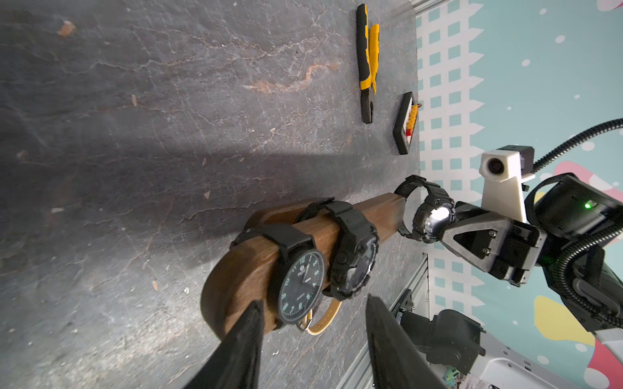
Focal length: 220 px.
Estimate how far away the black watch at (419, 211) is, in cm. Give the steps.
Physical size: about 7.4 cm
Opposite edges: (400, 234), (440, 187)
Size in pixels = sqrt((440 - 400)^2 + (234 - 187)^2) = 62 px
Distance from the camera = focal length * physical size / size in pixels = 220 * 7.4 / 62 = 26.3 cm
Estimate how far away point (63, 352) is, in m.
0.114
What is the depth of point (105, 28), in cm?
12.6
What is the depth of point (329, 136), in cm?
30.0
